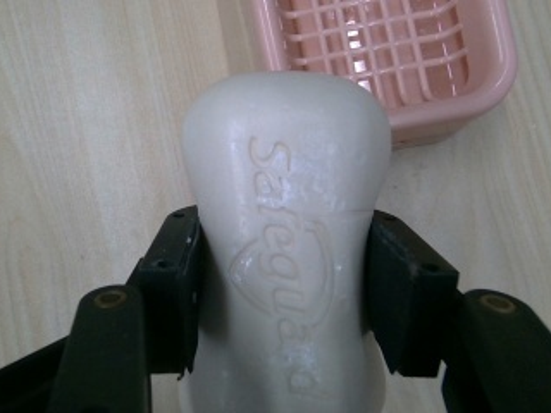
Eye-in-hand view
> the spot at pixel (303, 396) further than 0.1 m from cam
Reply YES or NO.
NO
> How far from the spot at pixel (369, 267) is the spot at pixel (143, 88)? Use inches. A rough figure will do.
around 5 in
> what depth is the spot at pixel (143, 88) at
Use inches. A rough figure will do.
around 6 in
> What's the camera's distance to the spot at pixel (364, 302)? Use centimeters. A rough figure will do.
around 8 cm
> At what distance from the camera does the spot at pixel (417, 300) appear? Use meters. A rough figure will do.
around 0.07 m
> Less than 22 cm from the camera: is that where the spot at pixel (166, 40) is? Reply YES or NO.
YES
